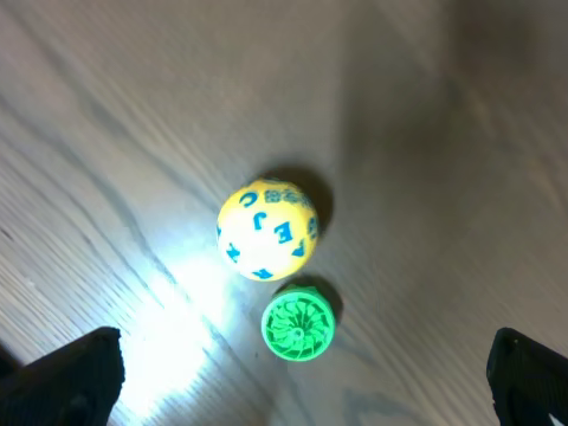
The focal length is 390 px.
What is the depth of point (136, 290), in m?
0.29
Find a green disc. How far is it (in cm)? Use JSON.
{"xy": [298, 326], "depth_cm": 26.9}
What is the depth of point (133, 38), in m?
0.28
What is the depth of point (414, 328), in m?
0.29
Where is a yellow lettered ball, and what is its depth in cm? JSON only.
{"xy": [266, 218], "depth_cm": 22.7}
